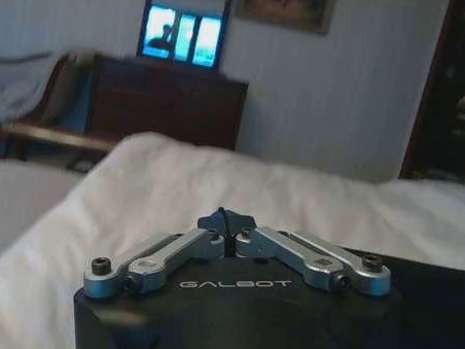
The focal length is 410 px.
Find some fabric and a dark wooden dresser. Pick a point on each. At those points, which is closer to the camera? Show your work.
Fabric: pixel (8, 320), depth ≈ 43.1 cm
Dark wooden dresser: pixel (139, 94), depth ≈ 301.0 cm
Depths: 43.1 < 301.0
Answer: fabric
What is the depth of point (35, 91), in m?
2.826
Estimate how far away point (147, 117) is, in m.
3.037
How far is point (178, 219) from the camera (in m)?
0.825
